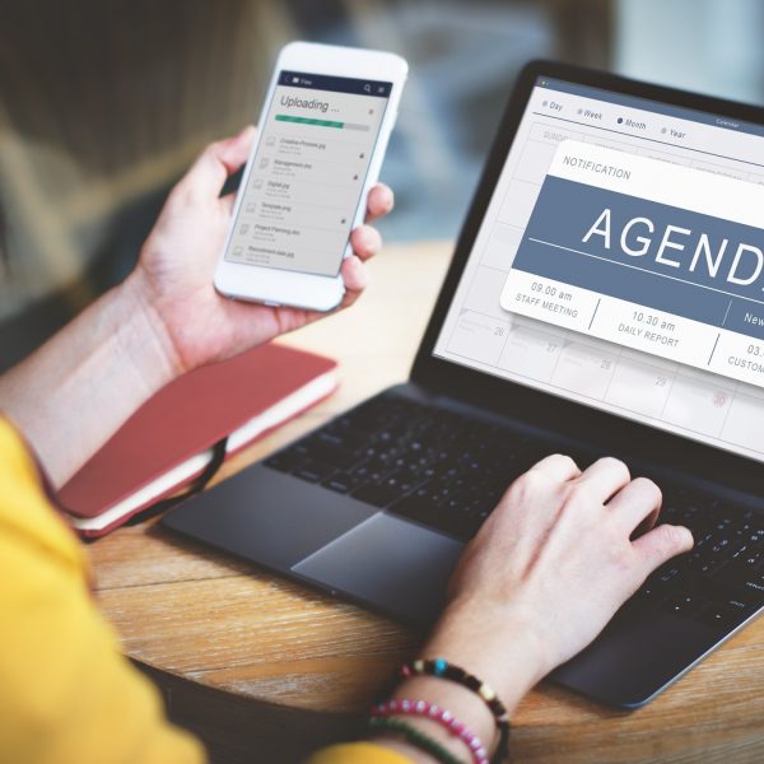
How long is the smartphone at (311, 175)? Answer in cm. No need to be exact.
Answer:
roughly 15 cm
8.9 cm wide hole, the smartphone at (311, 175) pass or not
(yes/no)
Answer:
yes
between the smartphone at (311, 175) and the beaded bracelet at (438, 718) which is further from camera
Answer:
the smartphone
